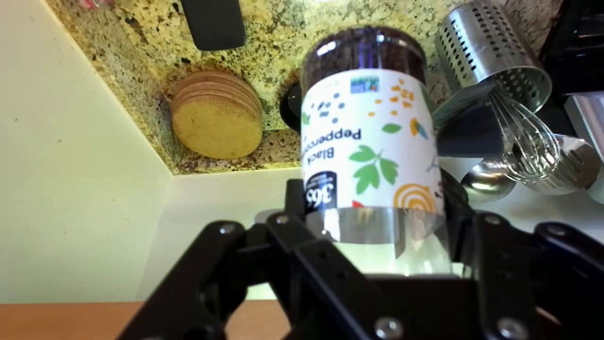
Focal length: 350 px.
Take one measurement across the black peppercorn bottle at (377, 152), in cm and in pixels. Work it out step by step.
Real size ≈ 5.7 cm
Endpoints: (301, 161), (435, 146)
Apparent size = √((435 - 301)² + (161 - 146)²) = 135 px
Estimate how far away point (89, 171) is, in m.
0.546
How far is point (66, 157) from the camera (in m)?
0.504
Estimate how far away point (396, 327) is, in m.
0.069
